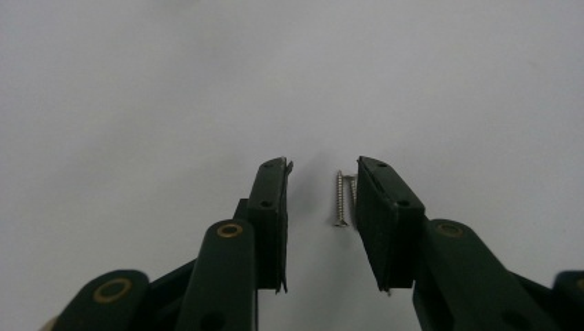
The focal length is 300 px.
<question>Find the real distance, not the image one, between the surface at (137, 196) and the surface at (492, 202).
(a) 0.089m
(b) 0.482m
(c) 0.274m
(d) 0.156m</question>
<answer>d</answer>
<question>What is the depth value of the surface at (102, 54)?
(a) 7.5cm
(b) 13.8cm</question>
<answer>b</answer>
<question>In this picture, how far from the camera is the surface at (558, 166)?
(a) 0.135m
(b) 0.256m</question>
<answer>a</answer>
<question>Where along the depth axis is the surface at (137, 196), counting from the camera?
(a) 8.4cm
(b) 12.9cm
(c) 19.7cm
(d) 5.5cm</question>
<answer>b</answer>
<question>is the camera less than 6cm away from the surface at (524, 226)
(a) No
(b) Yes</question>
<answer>a</answer>
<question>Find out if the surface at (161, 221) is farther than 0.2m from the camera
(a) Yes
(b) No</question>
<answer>b</answer>
